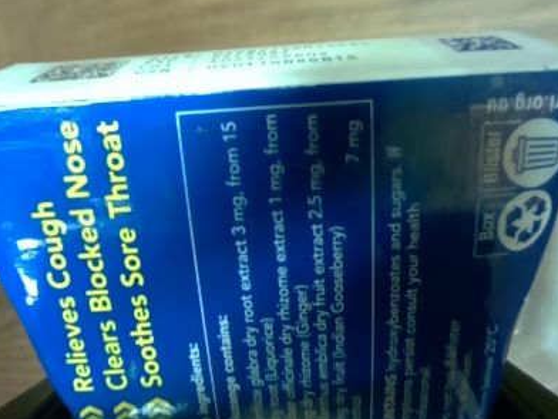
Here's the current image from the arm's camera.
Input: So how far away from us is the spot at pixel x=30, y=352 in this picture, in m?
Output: Roughly 0.410 meters.
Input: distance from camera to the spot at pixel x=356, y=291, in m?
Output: Roughly 0.063 meters.
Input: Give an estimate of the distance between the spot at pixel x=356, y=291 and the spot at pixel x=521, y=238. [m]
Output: Roughly 0.023 meters.
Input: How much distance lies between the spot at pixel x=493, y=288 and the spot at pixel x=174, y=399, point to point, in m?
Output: Roughly 0.049 meters.
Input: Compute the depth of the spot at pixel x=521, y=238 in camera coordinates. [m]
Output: Roughly 0.061 meters.
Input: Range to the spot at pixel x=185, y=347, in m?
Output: Roughly 0.065 meters.
